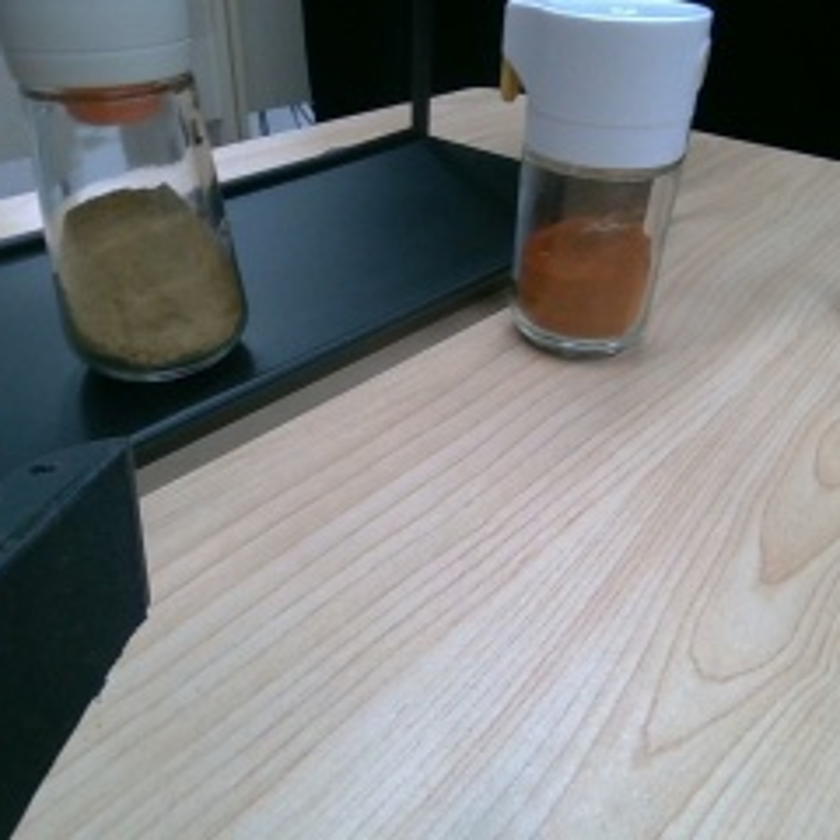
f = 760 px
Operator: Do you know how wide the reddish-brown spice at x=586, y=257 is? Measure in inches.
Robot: Something like 2.0 inches.
